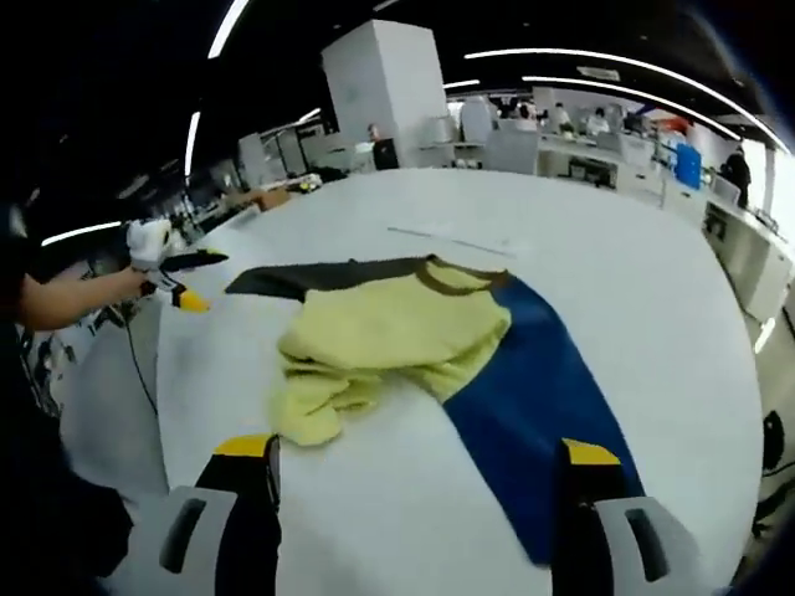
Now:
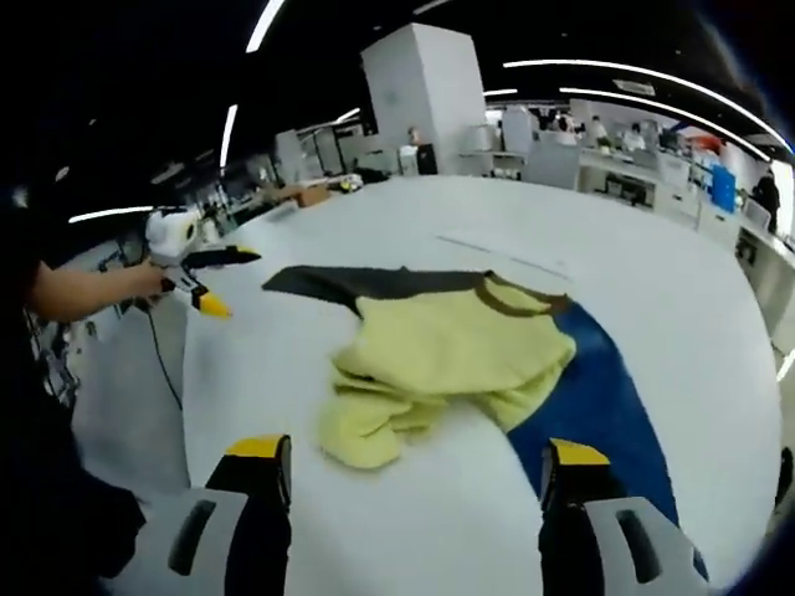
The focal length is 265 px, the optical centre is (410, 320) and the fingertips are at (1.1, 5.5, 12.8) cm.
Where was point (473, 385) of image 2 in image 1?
[406, 360]
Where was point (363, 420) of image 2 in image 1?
[306, 400]
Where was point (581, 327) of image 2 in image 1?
[522, 300]
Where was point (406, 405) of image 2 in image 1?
[344, 383]
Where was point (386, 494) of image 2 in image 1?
[332, 468]
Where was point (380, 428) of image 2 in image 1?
[322, 407]
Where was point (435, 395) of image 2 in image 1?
[369, 371]
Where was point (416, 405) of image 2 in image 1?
[353, 382]
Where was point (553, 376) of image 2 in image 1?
[490, 348]
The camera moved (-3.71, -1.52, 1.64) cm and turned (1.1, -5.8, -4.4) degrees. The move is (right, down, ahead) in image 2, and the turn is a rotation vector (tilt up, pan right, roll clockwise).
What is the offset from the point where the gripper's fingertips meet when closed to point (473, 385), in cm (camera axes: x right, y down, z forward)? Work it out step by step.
In image 1: (406, 360)
Lens distortion: too large to triangulate
Estimated depth ≈ 21.3 cm
Right of the camera ≈ 5.3 cm
Down from the camera ≈ 5.5 cm
Offset = (right, down, depth) - fingertips = (5.3, 5.5, 21.3) - (1.1, 5.5, 12.8) = (4.2, 0.0, 8.5) cm
If I closed now, would that point be between the fingertips? no
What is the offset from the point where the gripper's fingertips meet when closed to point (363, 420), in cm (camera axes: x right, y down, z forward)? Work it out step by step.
In image 1: (306, 400)
Lens distortion: too large to triangulate
Estimated depth ≈ 21.3 cm
Right of the camera ≈ -4.0 cm
Down from the camera ≈ 8.6 cm
Offset = (right, down, depth) - fingertips = (-4.0, 8.6, 21.3) - (1.1, 5.5, 12.8) = (-5.1, 3.1, 8.5) cm
If I closed now, would that point be between the fingertips? no
